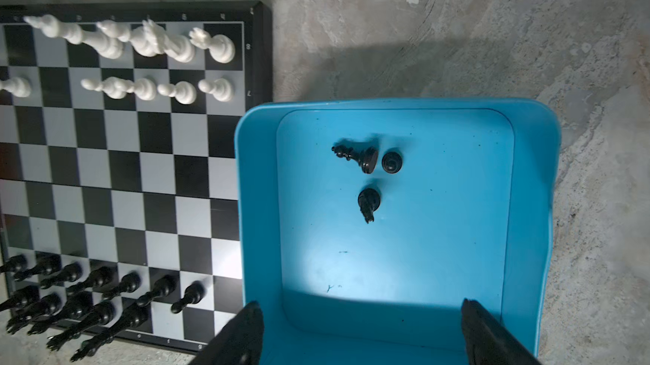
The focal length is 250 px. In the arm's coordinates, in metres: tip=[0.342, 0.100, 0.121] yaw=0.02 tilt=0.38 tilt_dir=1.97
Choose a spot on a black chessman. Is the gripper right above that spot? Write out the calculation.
Black chessman: at (368, 200)
Where the gripper would land: (378, 221)
Gap right in the image ~ -0.006 m
Gap up in the image ~ 0.020 m
Image right, in the arm's axes = (cos(yaw), sin(yaw)) = (cos(0.02), sin(0.02)) = (1.000, 0.020)
Image up, in the arm's axes = (-sin(yaw), cos(yaw)) = (-0.020, 1.000)
Move = gap right * image right + gap up * image up = -0.006 * (1.000, 0.020) + 0.020 * (-0.020, 1.000) = (-0.006, 0.020) m
New position = tip + move = (0.342, 0.100) + (-0.006, 0.020) = (0.336, 0.120) m
Distance to move = sqrt((-0.006)**2 + 0.020**2) = 0.021 m
Lined up (within 0.02 m)? 0.021 >= 0.02, so no
